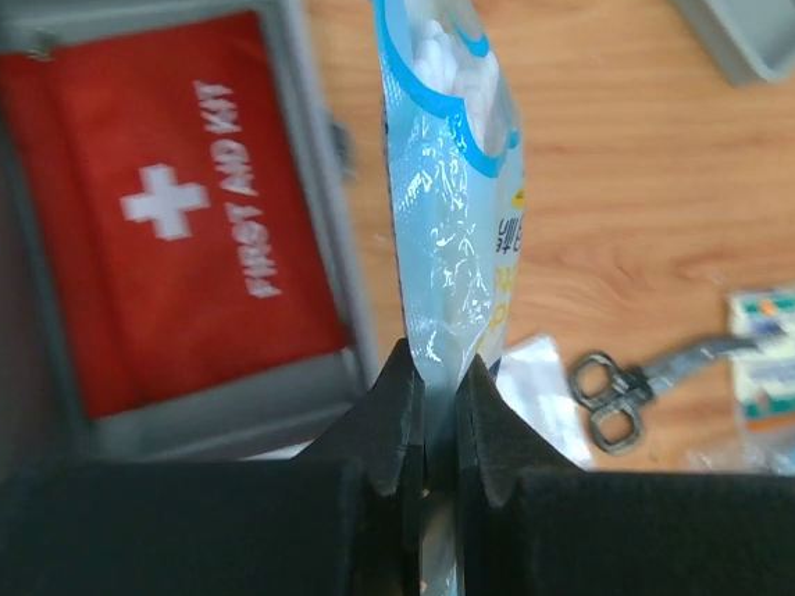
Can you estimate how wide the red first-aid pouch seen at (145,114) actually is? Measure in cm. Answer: 13.0 cm.
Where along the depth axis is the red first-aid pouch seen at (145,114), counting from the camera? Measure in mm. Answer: 300 mm.
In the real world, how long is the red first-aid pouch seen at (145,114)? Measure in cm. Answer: 18.5 cm.
